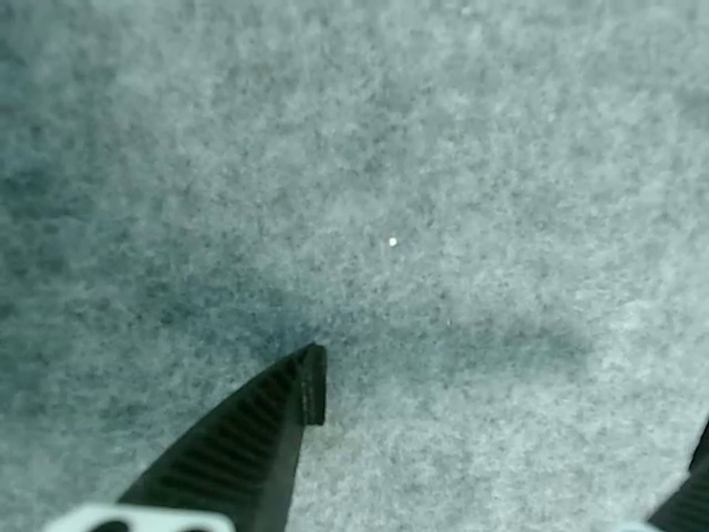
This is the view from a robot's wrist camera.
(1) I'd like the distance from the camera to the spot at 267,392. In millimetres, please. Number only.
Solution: 99
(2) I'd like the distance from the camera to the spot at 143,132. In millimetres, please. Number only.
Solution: 108
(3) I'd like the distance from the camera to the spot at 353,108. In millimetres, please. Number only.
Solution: 111
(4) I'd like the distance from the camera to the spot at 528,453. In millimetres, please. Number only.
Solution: 127
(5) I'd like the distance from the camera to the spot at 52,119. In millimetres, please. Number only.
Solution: 105
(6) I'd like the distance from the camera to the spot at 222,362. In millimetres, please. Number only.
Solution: 116
